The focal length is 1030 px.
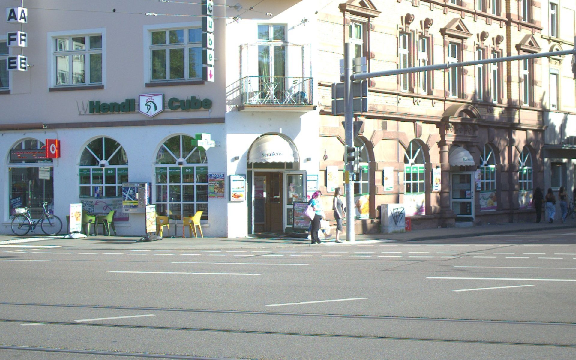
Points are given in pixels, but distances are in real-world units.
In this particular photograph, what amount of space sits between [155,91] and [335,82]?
6085 millimetres

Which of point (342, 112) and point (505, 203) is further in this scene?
point (505, 203)

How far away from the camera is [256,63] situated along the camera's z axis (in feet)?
110

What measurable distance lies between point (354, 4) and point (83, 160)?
10849mm

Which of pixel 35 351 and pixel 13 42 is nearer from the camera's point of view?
pixel 35 351

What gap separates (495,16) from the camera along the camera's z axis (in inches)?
1749

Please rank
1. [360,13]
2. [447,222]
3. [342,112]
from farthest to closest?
[447,222] > [360,13] > [342,112]

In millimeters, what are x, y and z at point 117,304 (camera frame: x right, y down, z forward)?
(-2107, 1600, 12868)

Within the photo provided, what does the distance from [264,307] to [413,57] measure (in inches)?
1108

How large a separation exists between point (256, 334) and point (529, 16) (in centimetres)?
3912

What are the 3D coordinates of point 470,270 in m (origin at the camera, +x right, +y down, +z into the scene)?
(3.29, 1.66, 18.32)

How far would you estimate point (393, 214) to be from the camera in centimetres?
3723

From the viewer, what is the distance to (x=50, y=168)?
133ft

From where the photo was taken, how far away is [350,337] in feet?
32.8

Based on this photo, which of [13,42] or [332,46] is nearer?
[332,46]

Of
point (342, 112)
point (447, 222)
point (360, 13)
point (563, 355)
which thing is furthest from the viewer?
point (447, 222)

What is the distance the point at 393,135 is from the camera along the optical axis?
37566 mm

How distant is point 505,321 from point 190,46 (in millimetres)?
24717

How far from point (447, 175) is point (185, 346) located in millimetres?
32386

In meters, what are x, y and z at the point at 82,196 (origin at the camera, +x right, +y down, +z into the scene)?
(-7.11, 0.71, 35.83)

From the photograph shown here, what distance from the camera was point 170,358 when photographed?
8.84m

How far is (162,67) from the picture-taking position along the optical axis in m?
34.9

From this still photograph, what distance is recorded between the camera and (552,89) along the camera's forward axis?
4853cm
